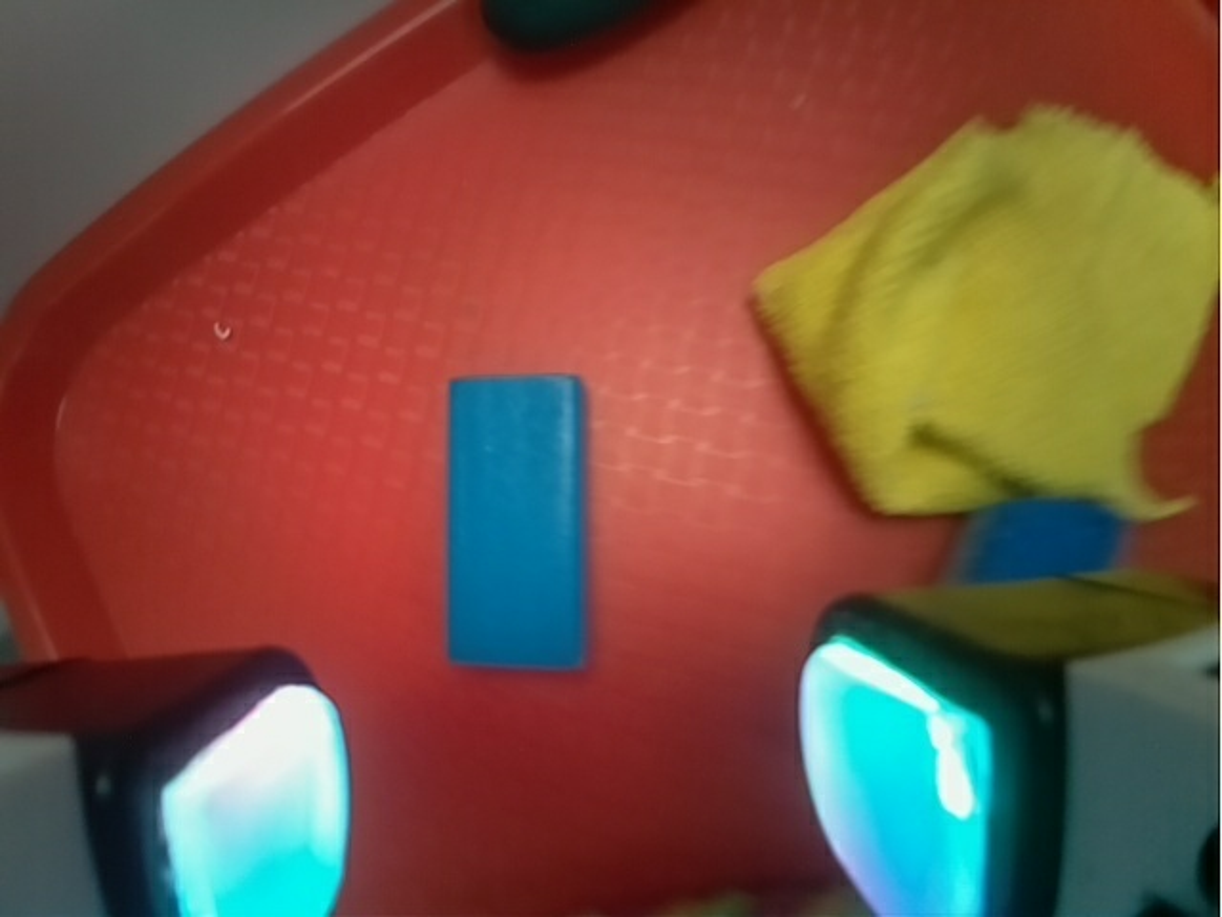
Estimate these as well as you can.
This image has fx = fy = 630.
For the red tray at (x=434, y=209) and the blue block at (x=516, y=425), whose distance to the camera is larger?
That would be the red tray.

Width of the blue block at (x=516, y=425) please.
1.2 inches wide.

What's the biggest dimension of the blue block at (x=516, y=425)?
I'd guess 2.4 inches.

